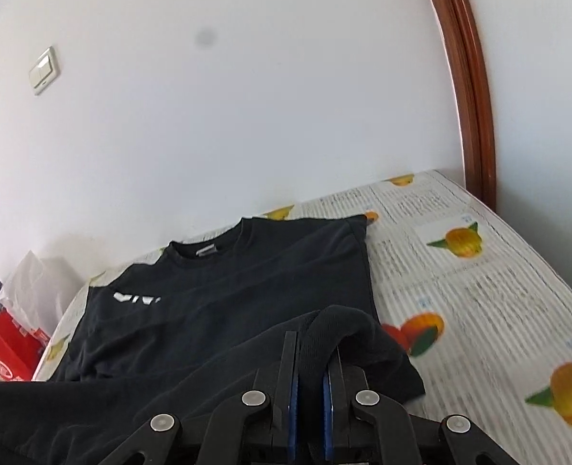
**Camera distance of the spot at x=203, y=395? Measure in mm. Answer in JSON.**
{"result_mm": 233}

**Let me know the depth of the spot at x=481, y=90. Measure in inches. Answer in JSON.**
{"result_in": 16.4}

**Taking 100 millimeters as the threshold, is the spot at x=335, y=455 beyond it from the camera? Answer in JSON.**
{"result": false}

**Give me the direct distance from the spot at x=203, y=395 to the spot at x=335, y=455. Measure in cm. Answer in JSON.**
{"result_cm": 21.7}

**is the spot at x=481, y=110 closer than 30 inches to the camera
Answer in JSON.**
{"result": true}

